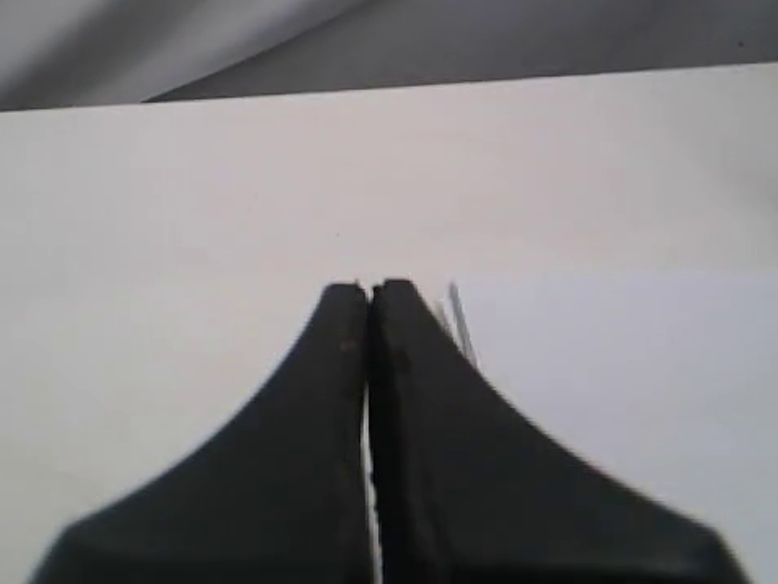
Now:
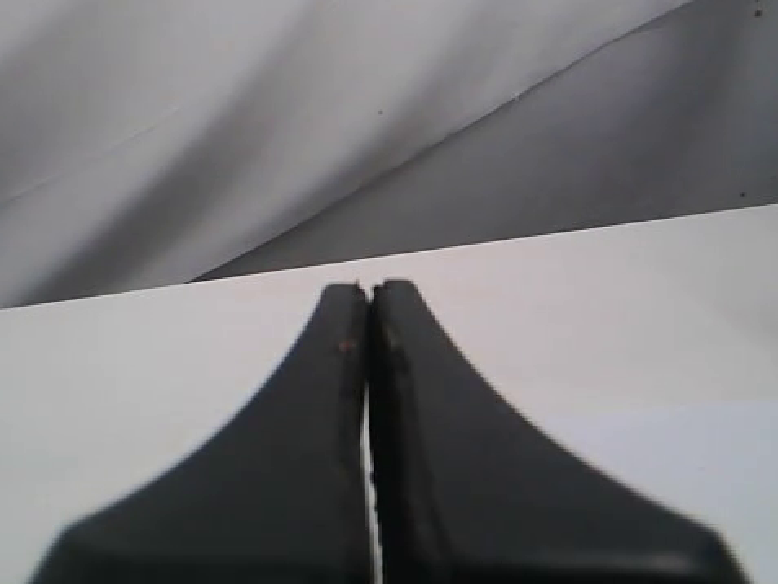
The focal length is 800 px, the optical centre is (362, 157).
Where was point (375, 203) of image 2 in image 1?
[361, 29]
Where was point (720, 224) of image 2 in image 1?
[721, 81]
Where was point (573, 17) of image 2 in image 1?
out of view
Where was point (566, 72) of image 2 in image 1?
out of view
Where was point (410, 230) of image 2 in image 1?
[394, 60]
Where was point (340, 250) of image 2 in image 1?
[320, 75]
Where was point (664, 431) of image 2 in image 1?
[646, 296]
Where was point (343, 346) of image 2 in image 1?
on the gripper
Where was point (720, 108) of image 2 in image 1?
out of view
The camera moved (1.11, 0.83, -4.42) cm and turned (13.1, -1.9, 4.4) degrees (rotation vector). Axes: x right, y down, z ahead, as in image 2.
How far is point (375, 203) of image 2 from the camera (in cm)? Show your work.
Match in image 1: (361, 29)
Lens distortion: small
Without the rotation = (361, 29) rotated by (-13.1, 1.9, -4.4) degrees = (385, 212)
Parallax in x = 385 - 375 = 10 px
Pixels from centre = 385 - 362 = 23 px
Depth = (focal length * move right - pixels from centre * move ahead) / parallax = (800 * 1.11 - 23 * (-4.42)) / 10 = (888 - (-101.66)) / 10 = 989.66 / 10 = 99.0 cm
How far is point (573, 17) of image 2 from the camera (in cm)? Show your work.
Match in image 1: out of view, so can't triangulate
Depth ~ 98.8 cm
